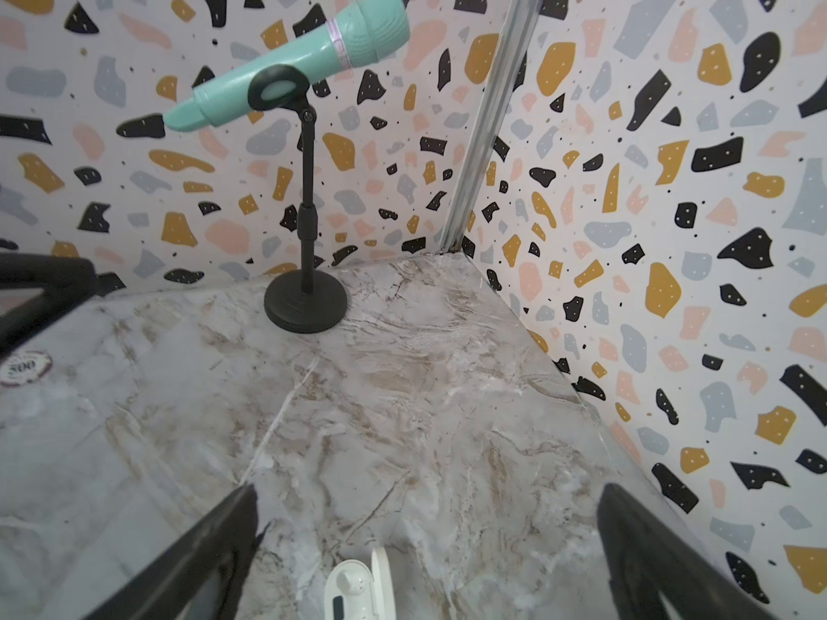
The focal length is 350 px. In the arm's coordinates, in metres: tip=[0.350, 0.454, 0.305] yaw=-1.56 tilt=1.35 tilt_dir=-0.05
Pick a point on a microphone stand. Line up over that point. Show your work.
Microphone stand: at (304, 295)
Spot straight below the gripper: below the image
Gap right in the image: about -0.127 m
Gap up in the image: about 0.350 m
Image right, in the arm's axes = (cos(yaw), sin(yaw)) = (cos(-1.56), sin(-1.56)) = (0.011, -1.000)
Image up, in the arm's axes = (-sin(yaw), cos(yaw)) = (1.000, 0.011)
Move = gap right * image right + gap up * image up = -0.127 * (0.011, -1.000) + 0.350 * (1.000, 0.011) = (0.349, 0.131) m
Target = tip + move = (0.350, 0.454) + (0.349, 0.131) = (0.699, 0.585) m
Distance to move = sqrt(0.349^2 + 0.131^2) = 0.373 m
Lined up before the move (within 0.02 m)? 0.373 >= 0.02, so no
